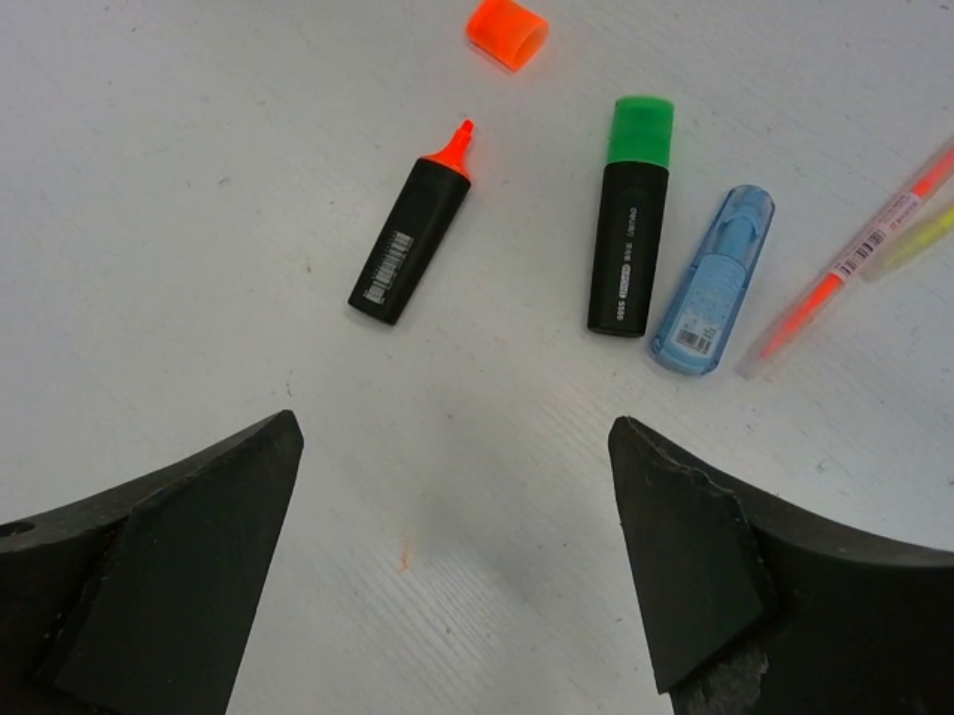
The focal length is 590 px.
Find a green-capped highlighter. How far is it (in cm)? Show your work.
Position in the image: (641, 137)
Opposite edges: (600, 212), (662, 219)
Size in pixels = √((662 − 600)² + (219 − 212)²) = 62 px
True size ≈ 2.6 cm
Distance = focal length × true size ÷ size in pixels = 590 × 2.6 ÷ 62 = 24.7 cm
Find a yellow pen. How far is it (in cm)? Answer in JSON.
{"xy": [929, 231], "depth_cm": 23.6}
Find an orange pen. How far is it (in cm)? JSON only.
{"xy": [902, 207], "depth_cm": 23.6}
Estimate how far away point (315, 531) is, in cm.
24.8
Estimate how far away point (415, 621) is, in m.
0.236
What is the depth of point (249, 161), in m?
0.286
